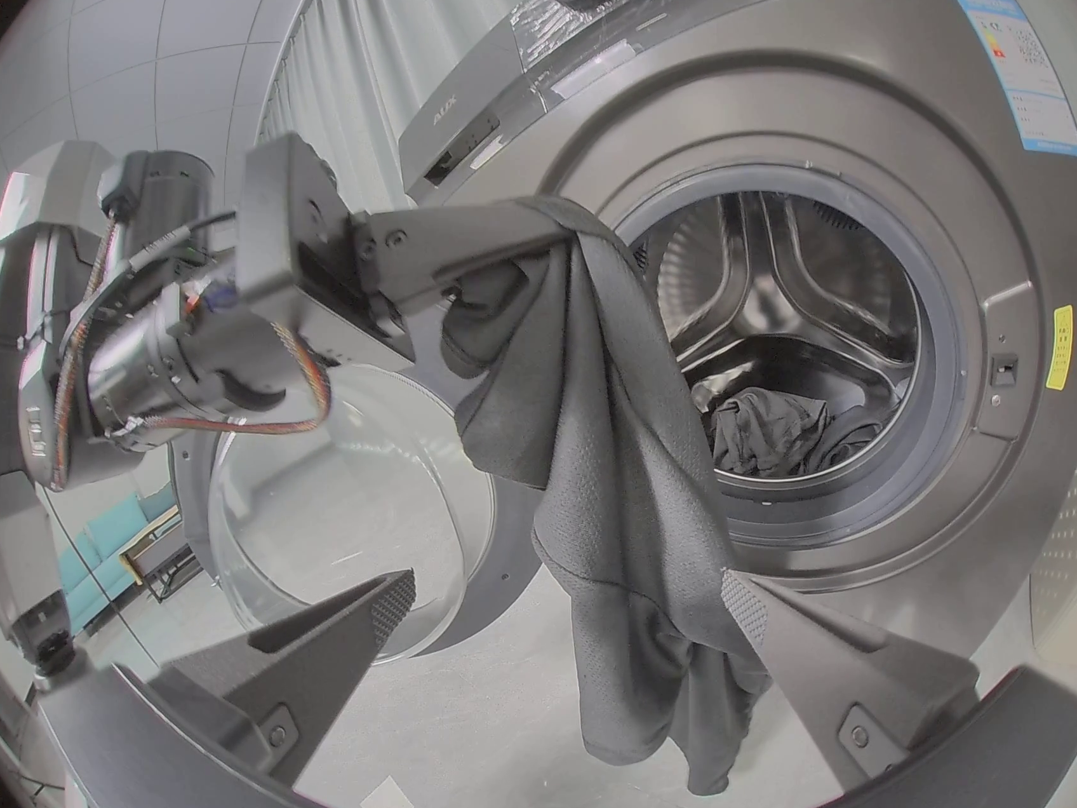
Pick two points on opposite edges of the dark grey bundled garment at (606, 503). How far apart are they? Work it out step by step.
Real size ≈ 7.5 cm
Opposite edges: (534, 533), (711, 461)
Apparent size = √((711 − 534)² + (533 − 461)²) = 191 px
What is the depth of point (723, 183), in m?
0.175
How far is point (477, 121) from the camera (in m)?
0.235
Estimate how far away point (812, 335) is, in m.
0.413
